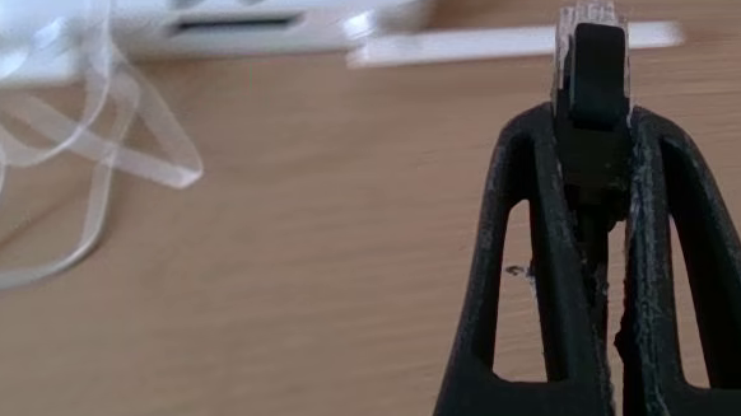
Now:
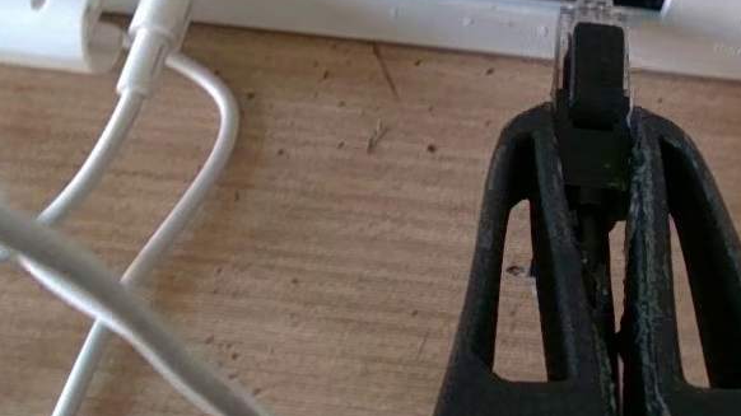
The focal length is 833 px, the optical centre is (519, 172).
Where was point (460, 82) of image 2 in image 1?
[224, 64]
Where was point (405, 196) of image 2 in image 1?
[212, 110]
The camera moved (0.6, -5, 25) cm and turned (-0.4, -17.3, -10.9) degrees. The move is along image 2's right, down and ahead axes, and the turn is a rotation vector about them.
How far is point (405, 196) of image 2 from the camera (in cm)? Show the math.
In image 1: (212, 110)
Lens distortion: small
Corrected for the turn = (212, 110) rotated by (0.4, 17.3, 10.9) degrees = (491, 77)
Parallax in y = 77 − 196 = -119 px
Pixels from centre = 77 − 172 = -95 px
Depth = (focal length × move down − pixels from centre × move ahead) ÷ parallax = (833 × (-5) − (-95) × 25) ÷ (-119) = (-4165 − (-2375)) ÷ (-119) = -1790 ÷ (-119) = 15.0 cm
